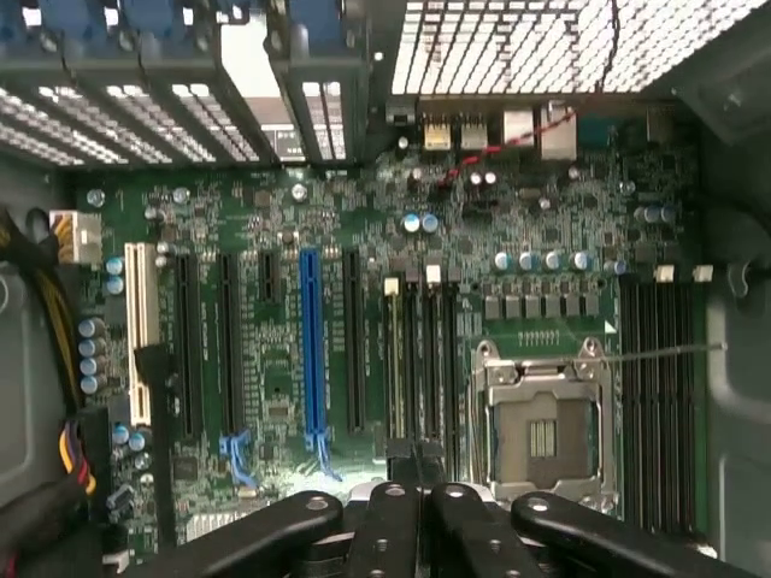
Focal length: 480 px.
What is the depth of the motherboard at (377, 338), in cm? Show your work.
True span ≈ 27.3 cm
Endpoints: (81, 369), (622, 313)
Span in the image = √((622 − 81)² + (369 − 313)²) = 544 px
Distance = focal length × true span / span in the image = 480 × 27.3 / 544 = 24.1 cm
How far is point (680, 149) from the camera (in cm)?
25.0
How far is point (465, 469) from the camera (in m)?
0.242
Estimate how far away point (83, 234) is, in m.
0.214
